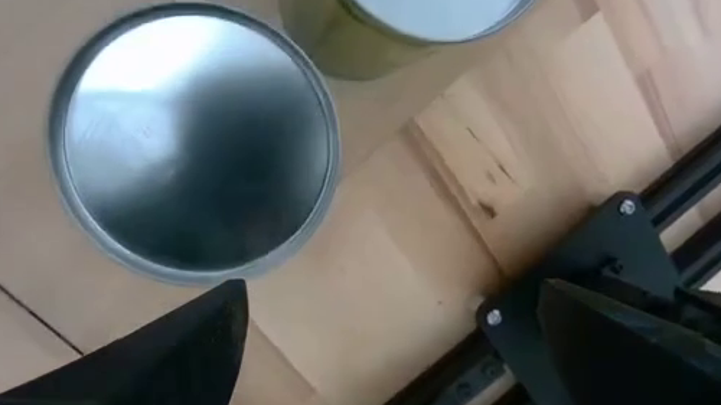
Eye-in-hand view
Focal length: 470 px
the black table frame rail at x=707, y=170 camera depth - 30.1 cm
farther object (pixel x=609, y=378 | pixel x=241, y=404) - pixel x=241, y=404
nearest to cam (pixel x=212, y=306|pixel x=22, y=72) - pixel x=212, y=306
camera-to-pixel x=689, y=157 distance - 30.9 cm
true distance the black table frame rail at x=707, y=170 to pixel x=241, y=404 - 32.6 cm
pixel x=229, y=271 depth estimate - 14.2 cm
